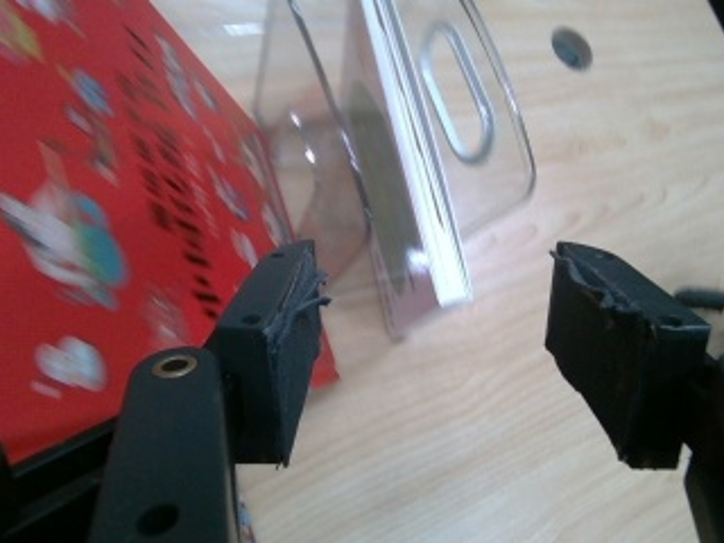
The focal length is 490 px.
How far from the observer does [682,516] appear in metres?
0.365

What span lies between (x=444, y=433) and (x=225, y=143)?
0.230 metres

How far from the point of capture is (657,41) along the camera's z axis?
1.706 ft

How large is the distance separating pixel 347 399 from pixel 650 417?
25.8 cm

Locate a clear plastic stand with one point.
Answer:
(485, 125)

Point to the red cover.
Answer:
[55,193]

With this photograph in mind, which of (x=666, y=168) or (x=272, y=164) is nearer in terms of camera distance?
(x=272, y=164)

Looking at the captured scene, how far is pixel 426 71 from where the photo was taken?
10.14 inches

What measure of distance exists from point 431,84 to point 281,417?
220 millimetres

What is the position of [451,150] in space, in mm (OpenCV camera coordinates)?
(47, -63, 254)

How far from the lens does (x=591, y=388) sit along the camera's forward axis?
8.6cm

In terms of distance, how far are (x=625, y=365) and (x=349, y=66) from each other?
0.263 metres

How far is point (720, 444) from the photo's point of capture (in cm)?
6.4

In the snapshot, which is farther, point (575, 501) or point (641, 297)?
point (575, 501)

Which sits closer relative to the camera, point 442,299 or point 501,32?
point 442,299

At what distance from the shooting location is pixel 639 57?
503 mm

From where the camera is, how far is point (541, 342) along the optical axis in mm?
371

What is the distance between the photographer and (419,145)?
22.5 cm

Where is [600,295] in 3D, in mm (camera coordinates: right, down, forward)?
(41, 4, 83)
